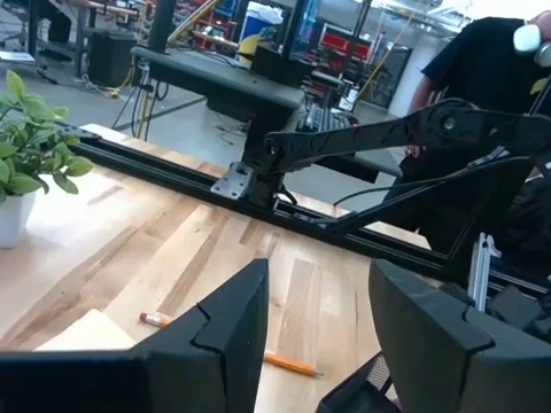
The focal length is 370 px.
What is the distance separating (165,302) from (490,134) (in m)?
0.396

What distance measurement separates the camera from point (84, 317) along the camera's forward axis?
1.068ft

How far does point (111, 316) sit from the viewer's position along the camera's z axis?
36.2cm

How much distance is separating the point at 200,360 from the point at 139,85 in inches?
44.45

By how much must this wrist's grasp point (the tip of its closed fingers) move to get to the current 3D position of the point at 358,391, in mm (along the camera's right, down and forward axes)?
(67, 159, 245)

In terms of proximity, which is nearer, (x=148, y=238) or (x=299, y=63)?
(x=148, y=238)

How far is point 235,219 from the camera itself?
24.02 inches

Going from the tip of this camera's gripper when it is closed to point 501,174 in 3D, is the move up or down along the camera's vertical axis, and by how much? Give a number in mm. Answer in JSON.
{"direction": "up", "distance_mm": 68}

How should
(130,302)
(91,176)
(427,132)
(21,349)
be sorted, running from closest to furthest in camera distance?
(21,349), (130,302), (427,132), (91,176)

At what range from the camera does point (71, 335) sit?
1.024ft

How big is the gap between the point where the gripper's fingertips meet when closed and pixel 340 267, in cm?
47.7

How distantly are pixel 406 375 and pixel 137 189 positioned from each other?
1.921 feet

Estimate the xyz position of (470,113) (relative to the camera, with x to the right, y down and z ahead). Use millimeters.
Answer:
(215, -103, 403)

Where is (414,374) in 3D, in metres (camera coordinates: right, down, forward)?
(0.029, 0.035, 0.076)

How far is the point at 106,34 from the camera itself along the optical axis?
12.312 feet

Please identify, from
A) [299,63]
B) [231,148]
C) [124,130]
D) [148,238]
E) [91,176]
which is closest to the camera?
[148,238]

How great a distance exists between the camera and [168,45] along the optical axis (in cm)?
106.6

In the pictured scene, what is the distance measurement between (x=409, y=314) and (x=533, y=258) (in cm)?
201.4

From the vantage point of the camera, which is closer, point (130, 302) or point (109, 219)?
point (130, 302)

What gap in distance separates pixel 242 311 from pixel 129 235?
1.487 ft

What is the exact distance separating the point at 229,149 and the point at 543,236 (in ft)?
8.633

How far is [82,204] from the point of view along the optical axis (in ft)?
1.695

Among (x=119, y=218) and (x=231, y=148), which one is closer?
(x=119, y=218)

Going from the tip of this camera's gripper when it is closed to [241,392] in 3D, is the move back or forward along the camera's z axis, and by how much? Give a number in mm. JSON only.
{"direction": "back", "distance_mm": 38}

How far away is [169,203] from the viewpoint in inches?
23.33

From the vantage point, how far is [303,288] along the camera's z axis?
49.6 centimetres

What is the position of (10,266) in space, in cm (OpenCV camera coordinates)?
(-26.7, 6.1, 37.9)
